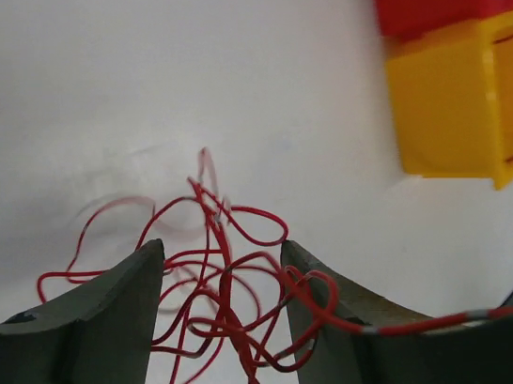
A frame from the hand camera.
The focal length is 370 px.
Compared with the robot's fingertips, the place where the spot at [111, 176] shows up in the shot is higher.
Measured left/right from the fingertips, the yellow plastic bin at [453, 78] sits 7 inches to the right.
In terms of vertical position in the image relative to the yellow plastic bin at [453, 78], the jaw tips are further down.
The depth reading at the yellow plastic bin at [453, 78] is 10 inches.
